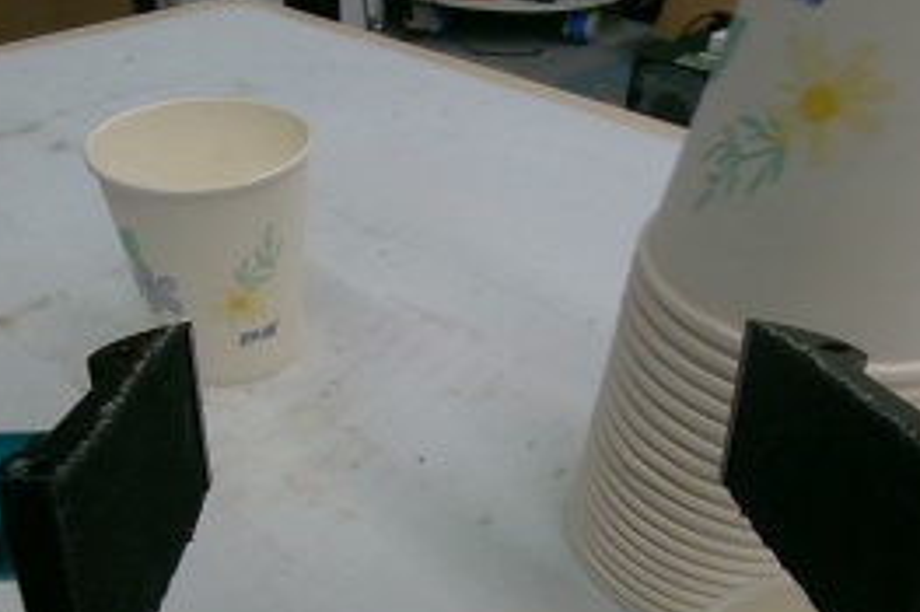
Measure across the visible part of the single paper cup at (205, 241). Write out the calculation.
Physical size ≈ 6.0 cm
Edge pixels: (120, 241), (306, 241)
Size in the image = 306 - 120 = 186 px
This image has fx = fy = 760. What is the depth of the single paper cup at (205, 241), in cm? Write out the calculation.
Distance = focal length * physical size / size in the image = 760 * 6.0 / 186 = 24.5 cm
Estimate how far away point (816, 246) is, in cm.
13.1
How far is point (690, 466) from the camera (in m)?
0.169
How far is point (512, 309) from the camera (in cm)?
31.5
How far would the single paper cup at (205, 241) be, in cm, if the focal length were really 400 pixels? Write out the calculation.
Distance = focal length * physical size / size in the image = 400 * 6.0 / 186 = 12.9 cm
